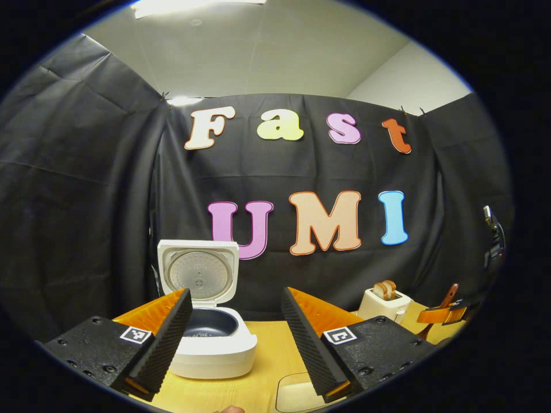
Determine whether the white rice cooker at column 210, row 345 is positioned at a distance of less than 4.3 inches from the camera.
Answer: No.
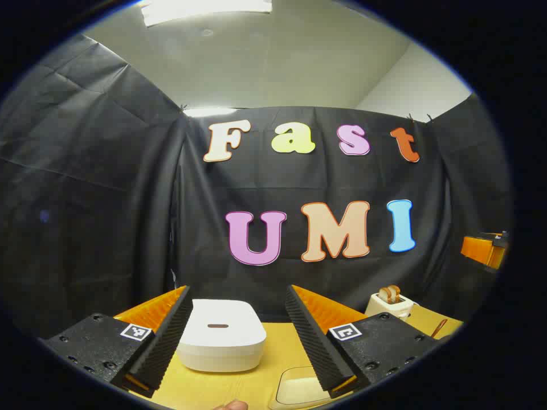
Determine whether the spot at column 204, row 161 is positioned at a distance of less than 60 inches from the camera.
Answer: Yes.
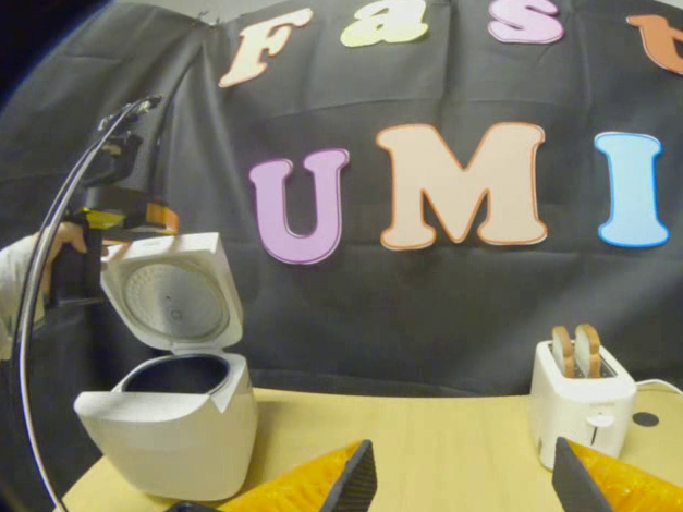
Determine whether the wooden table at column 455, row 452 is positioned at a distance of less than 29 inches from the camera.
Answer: Yes.
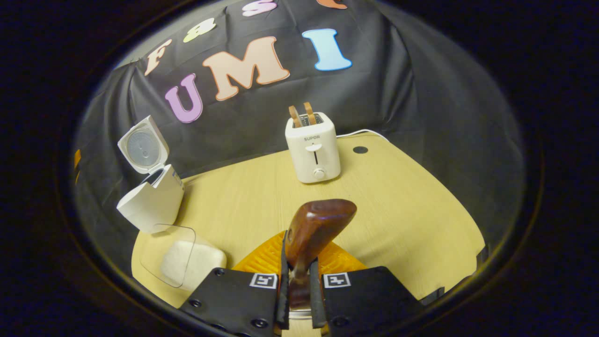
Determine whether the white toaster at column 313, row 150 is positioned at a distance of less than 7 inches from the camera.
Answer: No.
